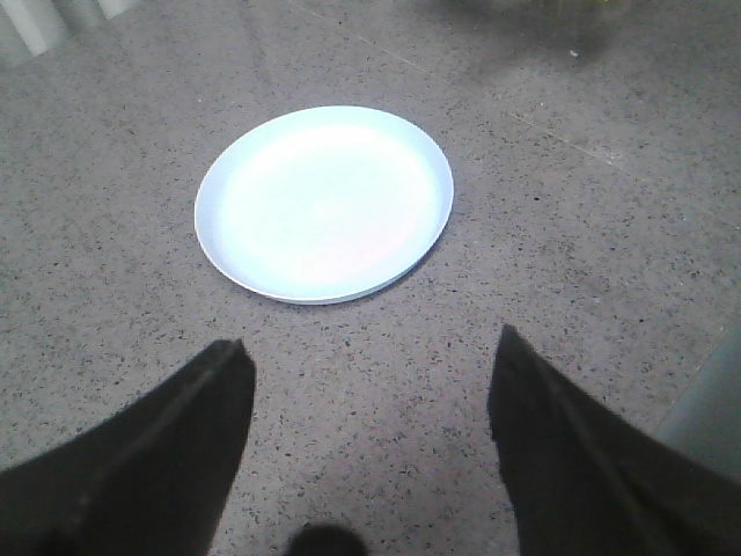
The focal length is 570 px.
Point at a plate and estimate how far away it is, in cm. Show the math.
Position in the image: (322, 205)
Edges: (196, 205), (450, 205)
Apparent span = 450 - 196 = 254 px
Actual span ≈ 18.0 cm
Depth = focal length × actual span / apparent span = 570 × 18.0 / 254 = 40.4 cm
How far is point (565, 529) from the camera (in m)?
0.09
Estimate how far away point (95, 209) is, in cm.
44.4
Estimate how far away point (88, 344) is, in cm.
36.8
